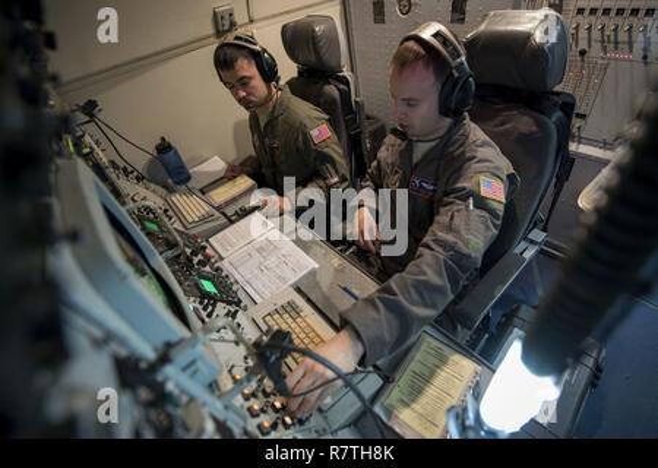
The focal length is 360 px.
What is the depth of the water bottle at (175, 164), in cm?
183.4
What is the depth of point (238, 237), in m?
1.327
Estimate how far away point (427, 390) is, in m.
0.793
